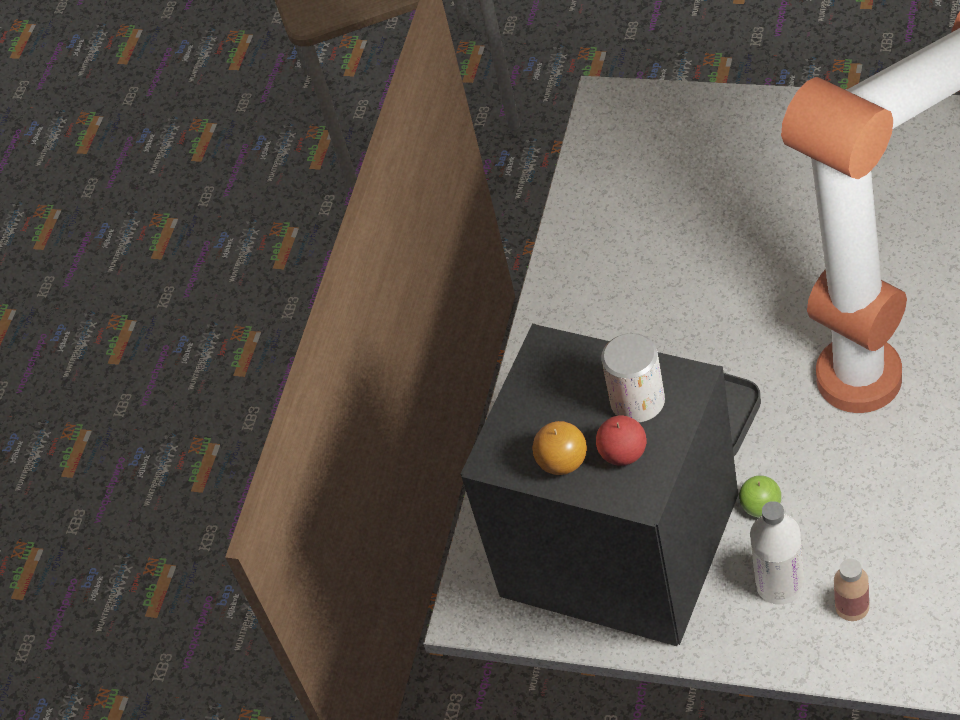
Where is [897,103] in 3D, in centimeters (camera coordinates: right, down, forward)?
(54.7, -33.6, 265.2)

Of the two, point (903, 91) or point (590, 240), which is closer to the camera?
point (903, 91)

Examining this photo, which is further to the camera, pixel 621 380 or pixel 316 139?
pixel 316 139

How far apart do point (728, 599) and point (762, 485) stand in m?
0.175

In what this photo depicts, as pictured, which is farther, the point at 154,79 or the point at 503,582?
the point at 154,79

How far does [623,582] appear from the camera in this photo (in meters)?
2.788

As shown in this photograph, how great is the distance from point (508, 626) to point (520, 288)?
1.362 metres

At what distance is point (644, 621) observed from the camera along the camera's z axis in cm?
285.8

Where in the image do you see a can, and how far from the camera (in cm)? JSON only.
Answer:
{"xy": [633, 377], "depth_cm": 264.3}

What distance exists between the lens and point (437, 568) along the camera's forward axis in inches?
150.17

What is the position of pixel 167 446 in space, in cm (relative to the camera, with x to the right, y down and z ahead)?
(-63.4, 17.5, 410.7)

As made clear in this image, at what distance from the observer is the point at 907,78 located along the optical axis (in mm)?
2681

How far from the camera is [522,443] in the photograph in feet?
8.991

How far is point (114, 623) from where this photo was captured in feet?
12.710

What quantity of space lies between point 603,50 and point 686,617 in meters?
1.996

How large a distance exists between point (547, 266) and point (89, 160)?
5.475ft

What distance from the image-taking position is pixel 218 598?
12.691ft

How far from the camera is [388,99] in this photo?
131.62 inches
